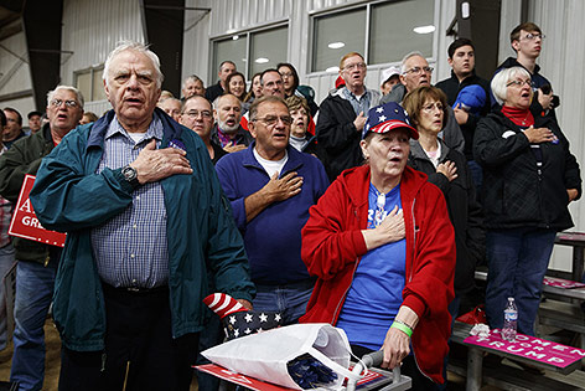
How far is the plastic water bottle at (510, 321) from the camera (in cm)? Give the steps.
Edge pixels: (513, 298), (507, 341)
True size ≈ 25.3 cm
Size in pixels = √((513 - 507)² + (341 - 298)²) = 43 px
Focal length ≈ 520 px
Depth = focal length · true size / size in pixels = 520 · 25.3 / 43 = 306.0 cm
